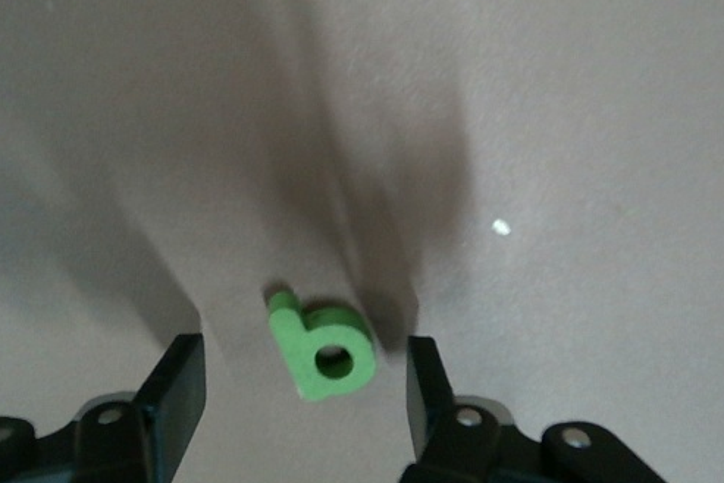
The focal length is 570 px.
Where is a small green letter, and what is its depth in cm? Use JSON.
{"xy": [326, 347], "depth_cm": 15.8}
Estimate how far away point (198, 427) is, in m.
0.168
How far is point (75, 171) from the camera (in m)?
0.138
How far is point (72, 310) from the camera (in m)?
0.152
